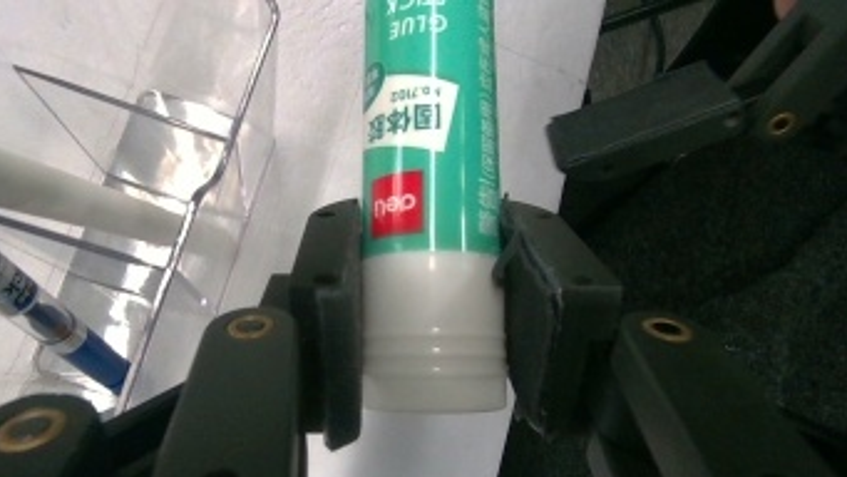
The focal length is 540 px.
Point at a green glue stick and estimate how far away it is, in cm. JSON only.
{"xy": [433, 341], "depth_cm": 9.5}
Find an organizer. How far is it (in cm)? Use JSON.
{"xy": [88, 108], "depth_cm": 15.2}
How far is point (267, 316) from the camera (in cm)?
8.0
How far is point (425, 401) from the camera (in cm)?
9.4
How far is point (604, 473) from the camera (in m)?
0.08
